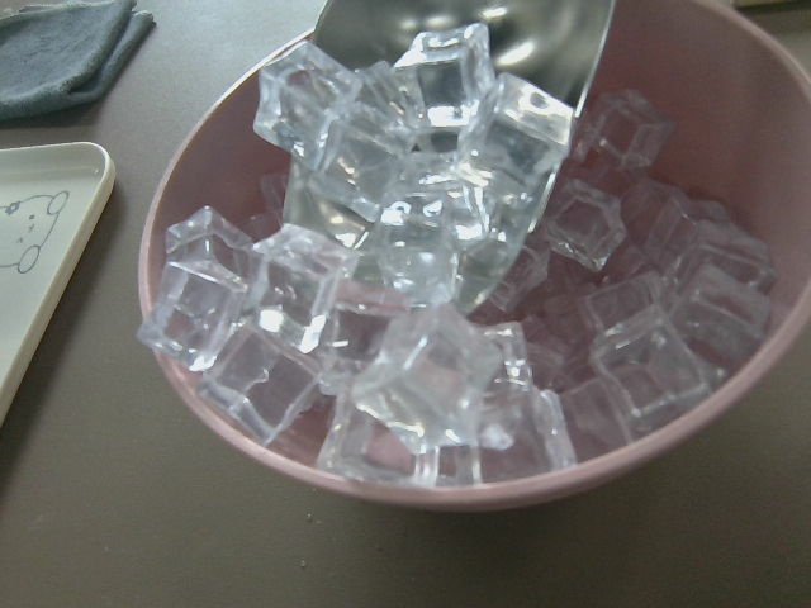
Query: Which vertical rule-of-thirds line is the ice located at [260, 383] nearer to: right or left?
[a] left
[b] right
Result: a
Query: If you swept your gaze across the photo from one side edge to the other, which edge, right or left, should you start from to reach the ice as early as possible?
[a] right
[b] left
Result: b
